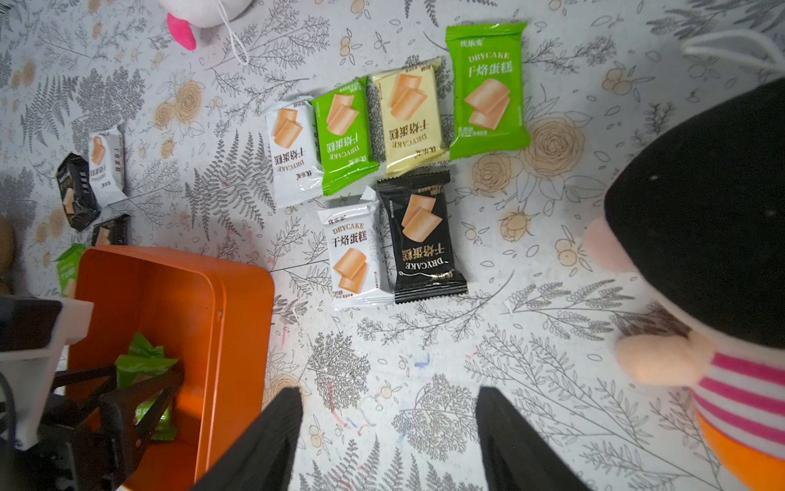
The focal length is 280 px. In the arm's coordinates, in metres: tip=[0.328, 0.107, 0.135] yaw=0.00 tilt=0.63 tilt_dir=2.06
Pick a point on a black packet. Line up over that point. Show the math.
Black packet: pixel (429, 277)
Spot straight below the gripper: (441, 332)
Gap right in the image: about -0.005 m
Gap up in the image: about 0.038 m
Image right, in the arm's axes = (cos(yaw), sin(yaw)) = (cos(0.00), sin(0.00)) = (1.000, 0.000)
Image up, in the arm's axes = (-sin(yaw), cos(yaw)) = (0.000, 1.000)
Move = gap right * image right + gap up * image up = -0.005 * (1.000, 0.000) + 0.038 * (0.000, 1.000) = (-0.005, 0.038) m
Goal = tip + move = (0.328, 0.107) + (-0.005, 0.038) = (0.323, 0.145) m
Distance to move = sqrt((-0.005)^2 + 0.038^2) = 0.038 m
Already lined up (within 0.02 m)? 0.038 >= 0.02, so no
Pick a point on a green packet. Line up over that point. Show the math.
Green packet: pixel (483, 46)
Spot straight below the gripper: (441, 332)
Gap right in the image: about 0.034 m
Gap up in the image: about 0.185 m
Image right, in the arm's axes = (cos(yaw), sin(yaw)) = (cos(0.00), sin(0.00)) = (1.000, 0.000)
Image up, in the arm's axes = (-sin(yaw), cos(yaw)) = (0.000, 1.000)
Move = gap right * image right + gap up * image up = 0.034 * (1.000, 0.000) + 0.185 * (0.000, 1.000) = (0.034, 0.185) m
Goal = tip + move = (0.328, 0.107) + (0.034, 0.185) = (0.362, 0.292) m
Distance to move = sqrt(0.034^2 + 0.185^2) = 0.188 m
Already lined up (within 0.02 m)? 0.188 >= 0.02, so no
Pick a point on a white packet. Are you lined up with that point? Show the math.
White packet: pixel (358, 270)
Spot straight below the gripper: (441, 332)
Gap right in the image: about -0.061 m
Gap up in the image: about 0.042 m
Image right, in the arm's axes = (cos(yaw), sin(yaw)) = (cos(0.00), sin(0.00)) = (1.000, 0.000)
Image up, in the arm's axes = (-sin(yaw), cos(yaw)) = (0.000, 1.000)
Move = gap right * image right + gap up * image up = -0.061 * (1.000, 0.000) + 0.042 * (0.000, 1.000) = (-0.061, 0.042) m
Goal = tip + move = (0.328, 0.107) + (-0.061, 0.042) = (0.267, 0.149) m
Distance to move = sqrt((-0.061)^2 + 0.042^2) = 0.074 m
Lined up (within 0.02 m)? 0.074 >= 0.02, so no
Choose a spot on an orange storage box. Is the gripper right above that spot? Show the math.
Orange storage box: pixel (197, 302)
Spot straight below the gripper: (441, 332)
Gap right in the image: about -0.252 m
Gap up in the image: about 0.009 m
Image right, in the arm's axes = (cos(yaw), sin(yaw)) = (cos(0.00), sin(0.00)) = (1.000, 0.000)
Image up, in the arm's axes = (-sin(yaw), cos(yaw)) = (0.000, 1.000)
Move = gap right * image right + gap up * image up = -0.252 * (1.000, 0.000) + 0.009 * (0.000, 1.000) = (-0.252, 0.009) m
Goal = tip + move = (0.328, 0.107) + (-0.252, 0.009) = (0.076, 0.116) m
Distance to move = sqrt((-0.252)^2 + 0.009^2) = 0.252 m
Lined up (within 0.02 m)? 0.252 >= 0.02, so no
